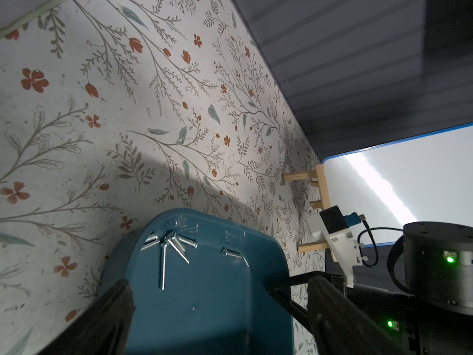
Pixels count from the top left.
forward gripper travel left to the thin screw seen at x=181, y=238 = 11 centimeters.
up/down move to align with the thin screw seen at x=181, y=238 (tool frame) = Down: 7 centimeters.
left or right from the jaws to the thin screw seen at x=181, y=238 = Left.
